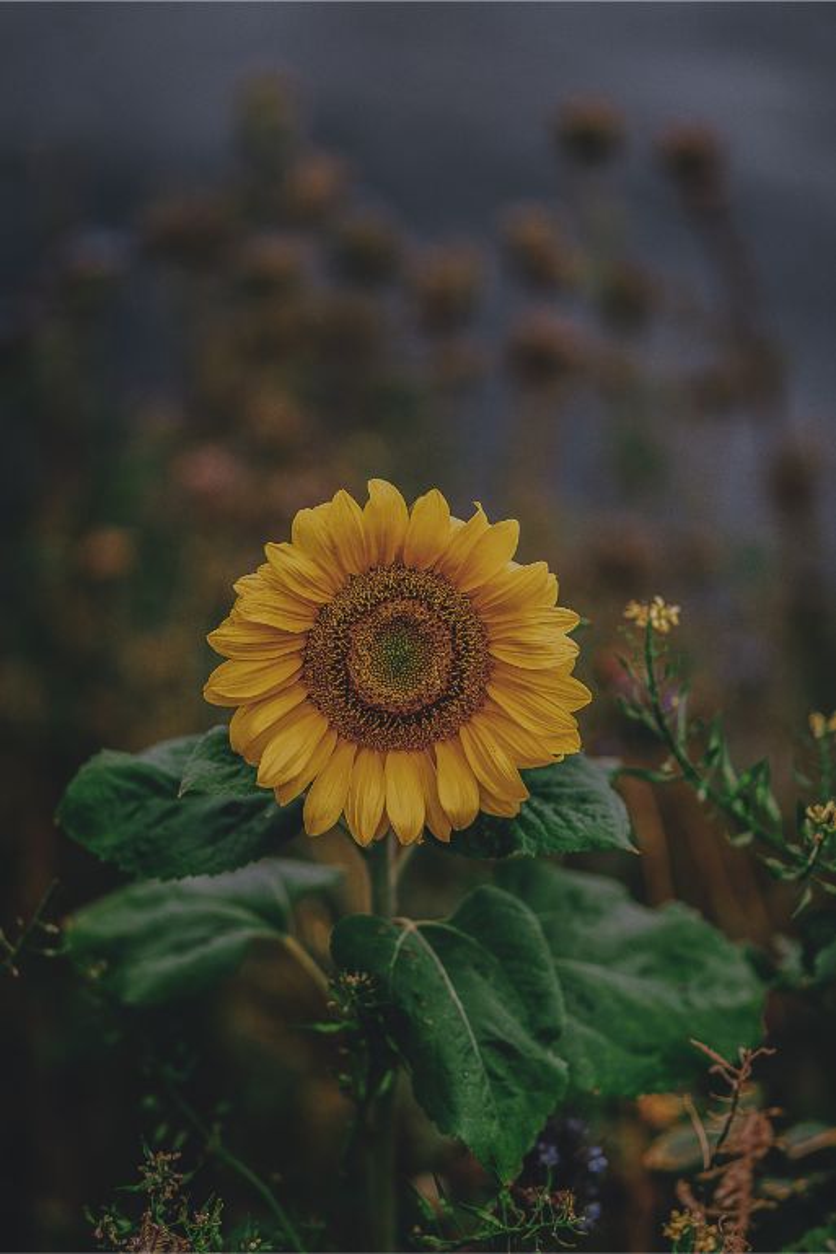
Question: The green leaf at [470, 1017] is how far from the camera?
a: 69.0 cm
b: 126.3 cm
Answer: a

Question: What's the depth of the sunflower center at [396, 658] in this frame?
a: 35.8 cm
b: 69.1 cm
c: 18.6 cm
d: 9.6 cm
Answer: b

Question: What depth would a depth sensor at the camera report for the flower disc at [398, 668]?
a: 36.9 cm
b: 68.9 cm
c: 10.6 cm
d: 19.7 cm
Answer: b

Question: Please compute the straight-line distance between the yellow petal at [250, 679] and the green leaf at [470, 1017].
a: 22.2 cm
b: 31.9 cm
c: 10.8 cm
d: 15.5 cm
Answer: d

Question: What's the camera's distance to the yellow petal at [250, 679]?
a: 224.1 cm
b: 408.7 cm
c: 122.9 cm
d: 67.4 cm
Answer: d

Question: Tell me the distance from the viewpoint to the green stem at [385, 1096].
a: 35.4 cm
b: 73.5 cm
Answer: b

